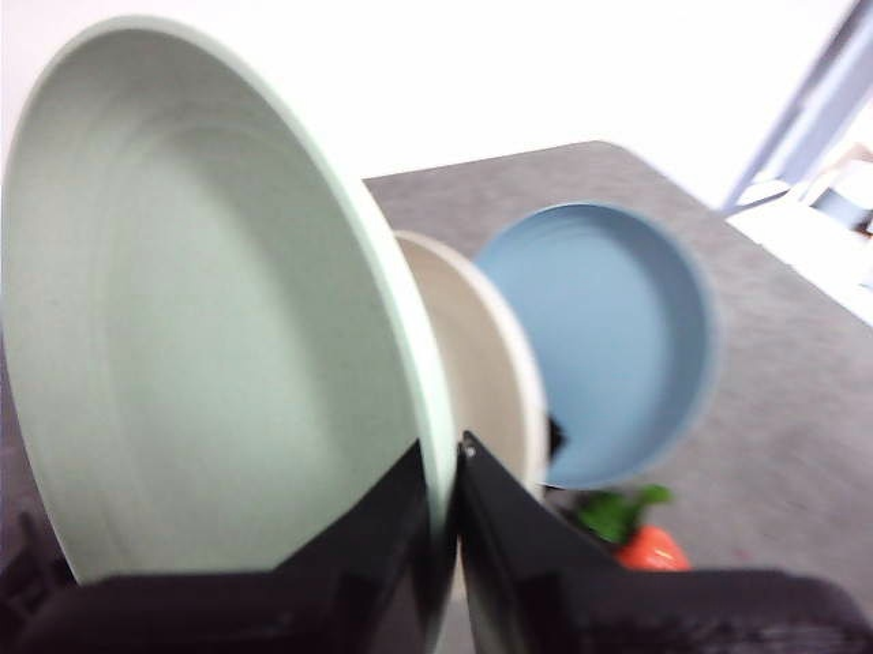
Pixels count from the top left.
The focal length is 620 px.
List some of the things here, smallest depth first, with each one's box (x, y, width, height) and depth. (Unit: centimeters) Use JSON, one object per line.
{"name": "beige plate", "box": [397, 232, 150, 263], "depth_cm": 29.9}
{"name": "red toy vegetable", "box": [615, 525, 75, 46], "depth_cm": 41.9}
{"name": "blue plate", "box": [476, 203, 239, 285], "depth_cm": 44.0}

